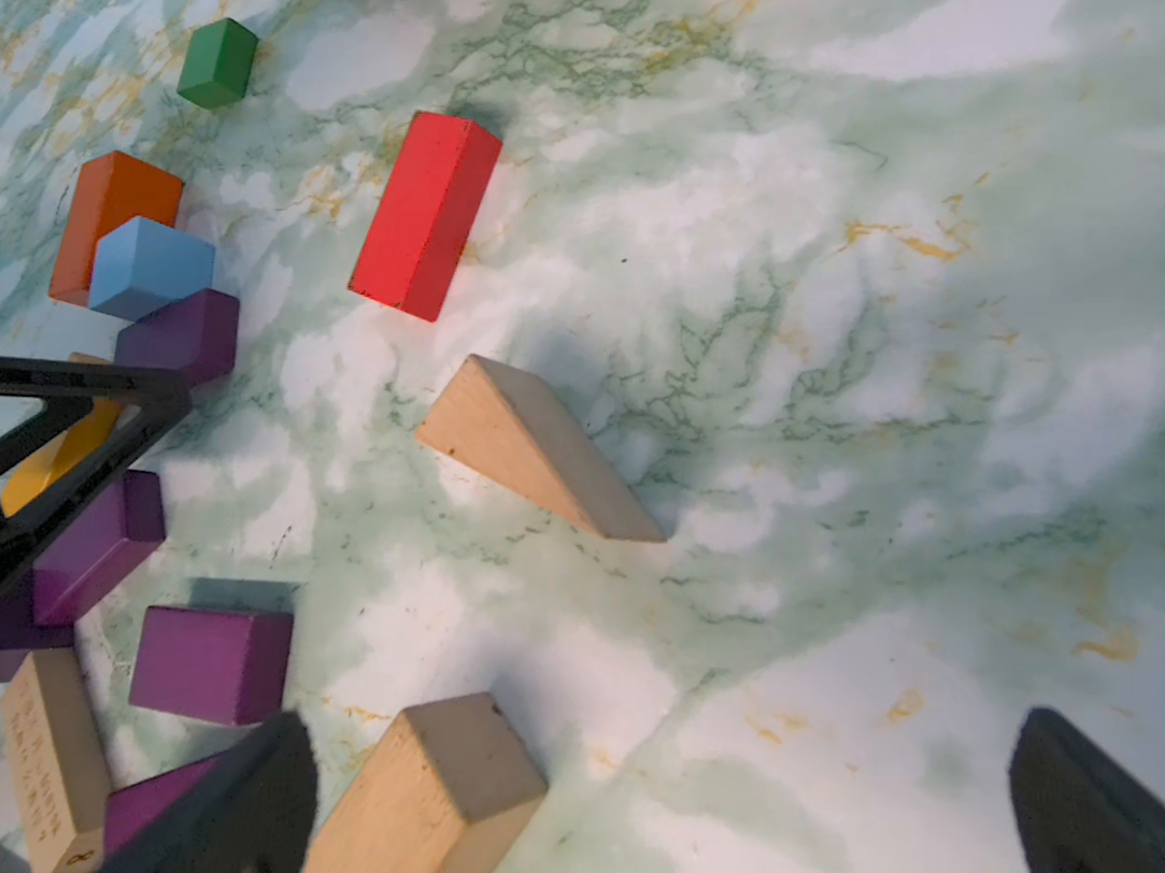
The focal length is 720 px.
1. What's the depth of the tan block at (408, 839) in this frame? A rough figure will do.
151 mm
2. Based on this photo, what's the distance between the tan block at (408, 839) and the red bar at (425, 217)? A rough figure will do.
152 mm
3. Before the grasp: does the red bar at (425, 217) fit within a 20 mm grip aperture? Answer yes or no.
no
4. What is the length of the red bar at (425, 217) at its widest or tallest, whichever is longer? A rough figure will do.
59 mm
